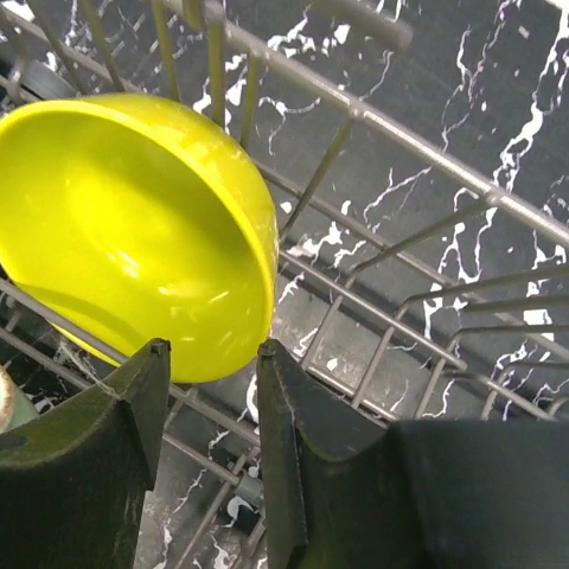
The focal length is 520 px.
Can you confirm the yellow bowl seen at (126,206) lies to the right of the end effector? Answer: no
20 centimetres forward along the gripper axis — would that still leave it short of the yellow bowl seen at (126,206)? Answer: no
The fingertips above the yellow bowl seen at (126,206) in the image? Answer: no
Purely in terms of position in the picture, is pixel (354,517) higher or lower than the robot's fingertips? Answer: lower
